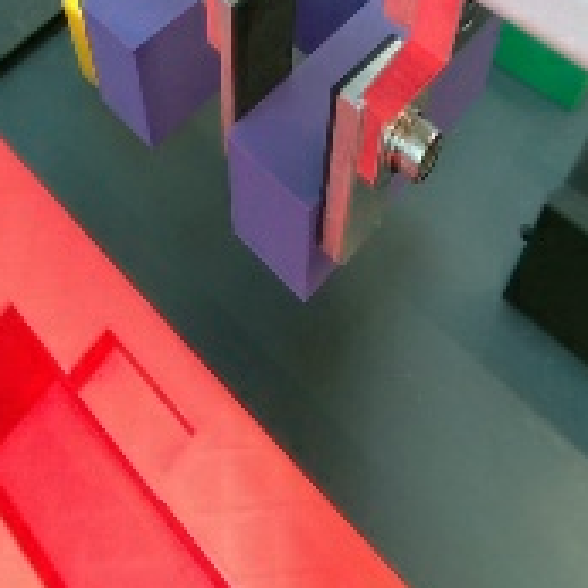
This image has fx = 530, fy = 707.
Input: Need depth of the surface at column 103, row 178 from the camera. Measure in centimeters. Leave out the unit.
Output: 26.6
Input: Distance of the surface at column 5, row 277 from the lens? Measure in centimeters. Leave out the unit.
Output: 17.6
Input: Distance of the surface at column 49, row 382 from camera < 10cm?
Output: No.
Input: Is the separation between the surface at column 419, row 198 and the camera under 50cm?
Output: Yes.
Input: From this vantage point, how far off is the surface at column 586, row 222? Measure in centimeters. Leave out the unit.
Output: 19.4
